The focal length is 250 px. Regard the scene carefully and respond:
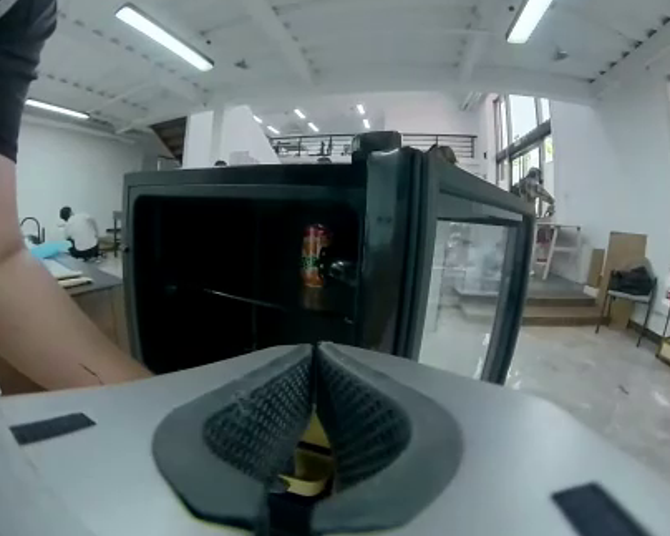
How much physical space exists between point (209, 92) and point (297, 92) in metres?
1.581

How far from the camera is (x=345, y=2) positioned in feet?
5.226

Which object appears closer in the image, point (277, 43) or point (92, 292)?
point (92, 292)

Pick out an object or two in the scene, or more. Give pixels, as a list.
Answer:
- fridge (276,264)
- can (315,254)

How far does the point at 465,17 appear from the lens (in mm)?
1684

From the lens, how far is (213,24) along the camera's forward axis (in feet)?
5.569

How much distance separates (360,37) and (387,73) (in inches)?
34.03

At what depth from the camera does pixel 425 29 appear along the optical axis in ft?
6.419

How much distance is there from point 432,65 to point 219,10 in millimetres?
2876

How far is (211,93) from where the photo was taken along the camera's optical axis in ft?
10.597

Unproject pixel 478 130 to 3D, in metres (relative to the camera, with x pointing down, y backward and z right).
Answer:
(-2.663, -4.239, 3.010)

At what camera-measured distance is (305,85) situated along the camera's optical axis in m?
3.104

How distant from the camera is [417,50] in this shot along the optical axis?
2390 millimetres

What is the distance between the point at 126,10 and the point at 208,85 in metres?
1.960

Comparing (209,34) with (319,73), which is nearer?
(209,34)

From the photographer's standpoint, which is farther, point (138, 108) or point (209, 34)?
point (138, 108)

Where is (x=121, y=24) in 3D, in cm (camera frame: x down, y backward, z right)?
(-250.6, -130.0, -231.1)

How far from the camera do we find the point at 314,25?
1.932 meters
